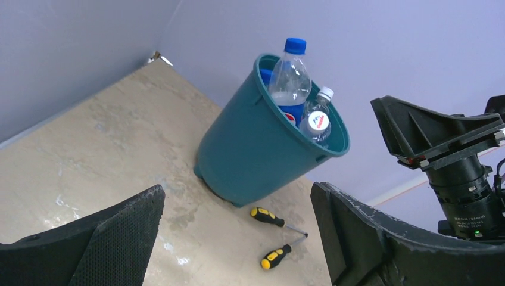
Is the blue cap at 295,46 to the gripper's left or to its right?
Right
distance gripper fingertips→the plastic bottle at 321,101?
About 0.450 m
How far should I advance the hand so its fingertips are level with the blue cap at 295,46?
About 0.267 m
